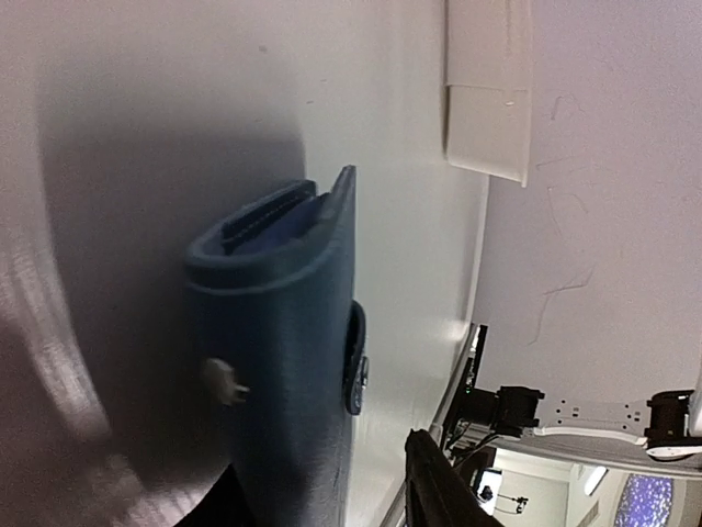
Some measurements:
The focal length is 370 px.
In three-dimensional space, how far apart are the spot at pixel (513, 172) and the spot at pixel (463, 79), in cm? about 7.6 centimetres
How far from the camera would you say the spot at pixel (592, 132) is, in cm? about 51.7 centimetres
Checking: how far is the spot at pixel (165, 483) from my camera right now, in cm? about 7.5 centimetres
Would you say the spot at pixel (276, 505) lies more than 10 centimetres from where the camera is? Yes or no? no
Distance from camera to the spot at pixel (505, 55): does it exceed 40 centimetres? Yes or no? no
